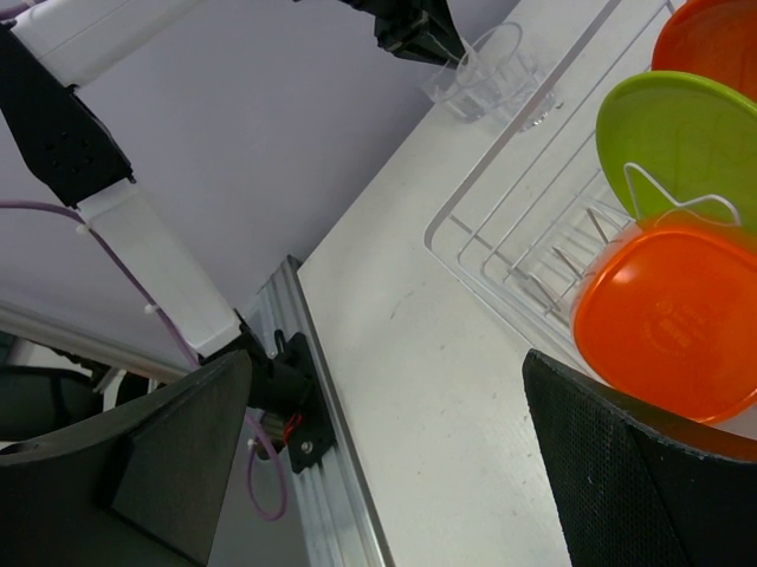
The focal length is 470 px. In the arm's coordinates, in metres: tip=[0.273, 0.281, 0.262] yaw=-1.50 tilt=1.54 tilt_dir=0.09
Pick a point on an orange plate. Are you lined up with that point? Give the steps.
Orange plate: at (666, 304)
Where the gripper would land if lowered vertically: (656, 491)
Gap right in the picture: about 0.064 m
Gap up in the picture: about 0.048 m
Picture right, in the arm's axes = (cos(yaw), sin(yaw)) = (cos(-1.50), sin(-1.50)) = (0.071, -0.997)
Picture up, in the arm's axes = (-sin(yaw), cos(yaw)) = (0.997, 0.071)
Move = gap right * picture right + gap up * picture up = 0.064 * (0.071, -0.997) + 0.048 * (0.997, 0.071) = (0.052, -0.060) m
Target = tip + move = (0.273, 0.281) + (0.052, -0.060) = (0.325, 0.221) m
Length of the move = sqrt(0.052^2 + (-0.060)^2) = 0.079 m
Lined up (within 0.02 m)? 0.079 >= 0.02, so no
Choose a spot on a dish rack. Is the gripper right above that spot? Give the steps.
Dish rack: at (522, 230)
Where the gripper would land if lowered vertically: (656, 491)
Gap right in the picture: about -0.043 m
Gap up in the picture: about 0.257 m
Picture right, in the arm's axes = (cos(yaw), sin(yaw)) = (cos(-1.50), sin(-1.50)) = (0.071, -0.997)
Picture up, in the arm's axes = (-sin(yaw), cos(yaw)) = (0.997, 0.071)
Move = gap right * picture right + gap up * picture up = -0.043 * (0.071, -0.997) + 0.257 * (0.997, 0.071) = (0.253, 0.061) m
Target = tip + move = (0.273, 0.281) + (0.253, 0.061) = (0.526, 0.342) m
Length of the move = sqrt(0.253^2 + 0.061^2) = 0.260 m
Lined up (within 0.02 m)? 0.260 >= 0.02, so no
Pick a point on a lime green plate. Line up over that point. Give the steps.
Lime green plate: at (684, 126)
Where the gripper would land if lowered vertically: (656, 491)
Gap right in the picture: about 0.108 m
Gap up in the picture: about 0.159 m
Picture right, in the arm's axes = (cos(yaw), sin(yaw)) = (cos(-1.50), sin(-1.50)) = (0.071, -0.997)
Picture up, in the arm's axes = (-sin(yaw), cos(yaw)) = (0.997, 0.071)
Move = gap right * picture right + gap up * picture up = 0.108 * (0.071, -0.997) + 0.159 * (0.997, 0.071) = (0.166, -0.096) m
Target = tip + move = (0.273, 0.281) + (0.166, -0.096) = (0.439, 0.185) m
Length of the move = sqrt(0.166^2 + (-0.096)^2) = 0.192 m
Lined up before moving (within 0.02 m)? 0.192 >= 0.02, so no
